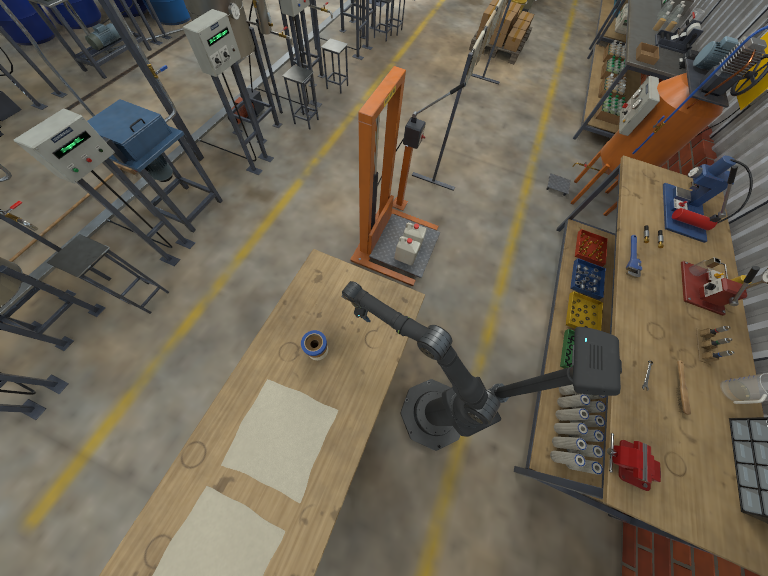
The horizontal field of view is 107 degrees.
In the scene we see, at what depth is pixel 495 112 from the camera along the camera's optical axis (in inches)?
150.42

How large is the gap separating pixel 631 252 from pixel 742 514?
4.340 feet

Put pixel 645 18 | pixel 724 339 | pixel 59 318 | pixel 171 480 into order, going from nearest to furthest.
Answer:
pixel 171 480
pixel 724 339
pixel 59 318
pixel 645 18

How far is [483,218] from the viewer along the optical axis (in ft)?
9.82

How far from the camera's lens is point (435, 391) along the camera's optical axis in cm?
206.8

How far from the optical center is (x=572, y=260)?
8.491ft

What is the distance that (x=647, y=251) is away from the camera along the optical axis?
181.9 cm

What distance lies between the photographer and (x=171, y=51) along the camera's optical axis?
390.2cm

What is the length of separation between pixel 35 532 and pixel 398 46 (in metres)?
6.27

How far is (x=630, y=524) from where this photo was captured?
1791mm

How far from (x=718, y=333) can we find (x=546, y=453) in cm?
119.7

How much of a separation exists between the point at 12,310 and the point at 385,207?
2.84 metres

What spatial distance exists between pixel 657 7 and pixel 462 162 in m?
3.22

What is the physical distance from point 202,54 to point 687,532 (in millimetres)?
3830

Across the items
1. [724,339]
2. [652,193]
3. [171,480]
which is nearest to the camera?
[171,480]

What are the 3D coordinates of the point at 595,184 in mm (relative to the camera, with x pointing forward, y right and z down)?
(3343, 2488, -1218)

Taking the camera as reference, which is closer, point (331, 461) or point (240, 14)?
point (331, 461)

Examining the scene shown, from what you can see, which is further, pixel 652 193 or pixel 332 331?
pixel 652 193

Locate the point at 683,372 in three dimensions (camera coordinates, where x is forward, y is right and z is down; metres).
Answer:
(1.441, 1.519, 0.428)

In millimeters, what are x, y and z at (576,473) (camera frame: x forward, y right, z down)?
(1843, 1249, 1203)

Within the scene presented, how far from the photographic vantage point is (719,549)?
116.1 cm

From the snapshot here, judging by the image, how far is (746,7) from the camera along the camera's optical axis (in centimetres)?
279.4

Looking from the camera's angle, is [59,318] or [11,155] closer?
[59,318]
